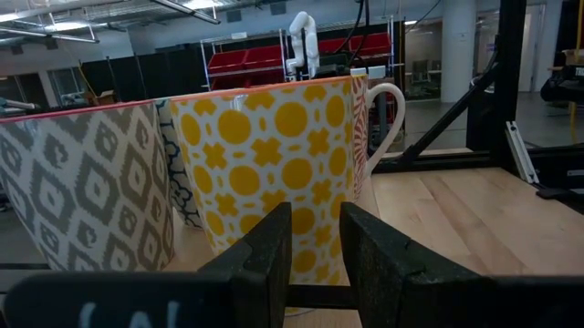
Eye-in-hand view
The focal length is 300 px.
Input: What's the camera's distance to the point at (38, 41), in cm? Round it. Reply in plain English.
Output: The depth is 518 cm.
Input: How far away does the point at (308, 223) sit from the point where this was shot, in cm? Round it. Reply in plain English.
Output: About 12 cm.
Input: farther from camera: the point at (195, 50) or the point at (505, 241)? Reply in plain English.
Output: The point at (195, 50), by depth.
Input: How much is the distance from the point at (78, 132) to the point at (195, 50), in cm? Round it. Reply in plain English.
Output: Straight line: 546 cm.
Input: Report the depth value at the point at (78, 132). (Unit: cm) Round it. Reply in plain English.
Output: 14 cm.
